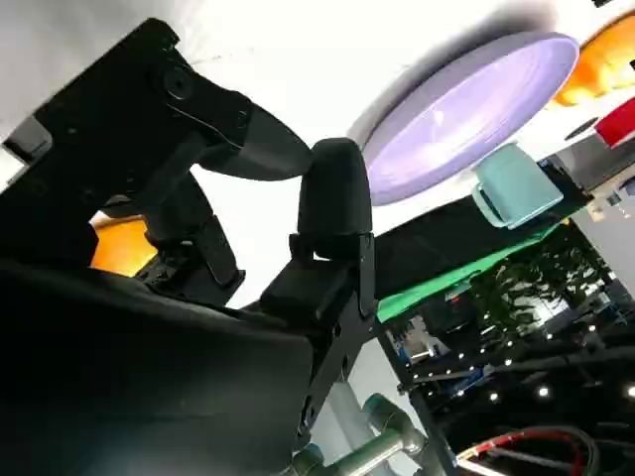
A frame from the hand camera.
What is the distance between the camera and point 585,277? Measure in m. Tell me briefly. Maybe 3.79 meters.
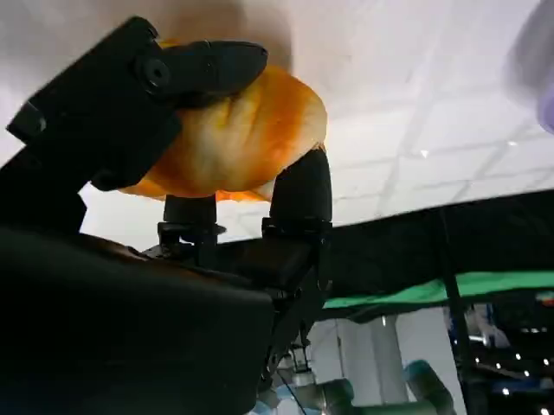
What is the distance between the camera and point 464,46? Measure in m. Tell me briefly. Maybe 0.16 meters.
